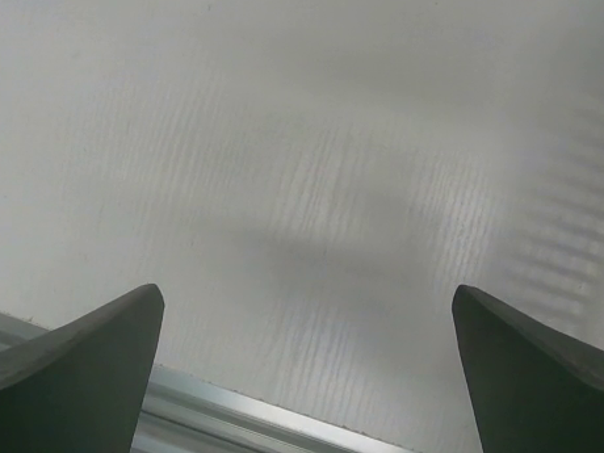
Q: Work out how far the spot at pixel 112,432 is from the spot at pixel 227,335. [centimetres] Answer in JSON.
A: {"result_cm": 16.7}
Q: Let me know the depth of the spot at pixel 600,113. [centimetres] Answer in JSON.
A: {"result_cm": 26.2}
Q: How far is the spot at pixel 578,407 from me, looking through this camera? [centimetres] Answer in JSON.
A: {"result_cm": 8.0}
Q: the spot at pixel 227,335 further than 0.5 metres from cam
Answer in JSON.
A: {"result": false}
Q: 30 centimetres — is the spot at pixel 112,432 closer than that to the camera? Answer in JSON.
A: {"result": true}
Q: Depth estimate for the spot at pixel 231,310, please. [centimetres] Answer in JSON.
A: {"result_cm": 28.2}
